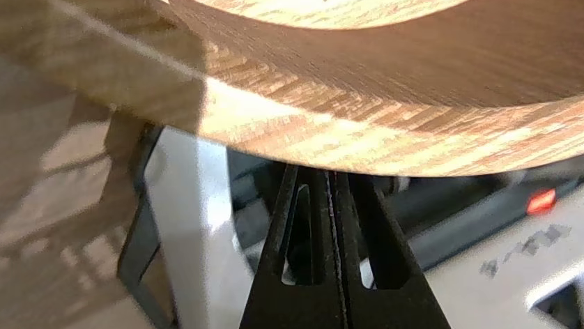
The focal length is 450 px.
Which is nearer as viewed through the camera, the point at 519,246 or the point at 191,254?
the point at 519,246

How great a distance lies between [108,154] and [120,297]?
0.286 meters

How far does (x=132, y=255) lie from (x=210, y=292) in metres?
0.101

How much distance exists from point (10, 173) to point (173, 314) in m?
0.325

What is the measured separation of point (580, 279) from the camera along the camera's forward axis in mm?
288

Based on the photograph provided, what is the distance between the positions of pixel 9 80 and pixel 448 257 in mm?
609

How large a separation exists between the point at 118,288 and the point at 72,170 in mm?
247

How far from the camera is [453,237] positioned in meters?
0.324

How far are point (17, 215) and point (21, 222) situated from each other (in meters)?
0.015

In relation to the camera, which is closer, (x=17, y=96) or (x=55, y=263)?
(x=17, y=96)

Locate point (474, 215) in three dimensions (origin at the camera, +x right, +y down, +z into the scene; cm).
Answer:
(13.4, 3.7, 33.3)

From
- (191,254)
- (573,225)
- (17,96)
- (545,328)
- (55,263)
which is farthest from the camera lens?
(55,263)

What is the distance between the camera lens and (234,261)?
53.9 cm

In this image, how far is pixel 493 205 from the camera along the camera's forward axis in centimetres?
33.8

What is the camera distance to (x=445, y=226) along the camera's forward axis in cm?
33.4

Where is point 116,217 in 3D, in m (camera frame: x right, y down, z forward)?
(-0.293, 0.089, 0.750)

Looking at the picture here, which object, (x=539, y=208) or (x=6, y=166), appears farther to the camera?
(x=6, y=166)

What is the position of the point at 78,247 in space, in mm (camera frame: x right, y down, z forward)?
(-358, 139, 751)

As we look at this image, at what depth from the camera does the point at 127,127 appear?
2.278 feet

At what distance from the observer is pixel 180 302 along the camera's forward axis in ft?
1.856

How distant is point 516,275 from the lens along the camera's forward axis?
27.6cm

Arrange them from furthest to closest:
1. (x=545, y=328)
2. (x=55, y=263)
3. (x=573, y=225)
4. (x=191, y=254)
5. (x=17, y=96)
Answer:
1. (x=55, y=263)
2. (x=17, y=96)
3. (x=191, y=254)
4. (x=573, y=225)
5. (x=545, y=328)

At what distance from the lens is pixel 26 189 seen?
0.680 meters
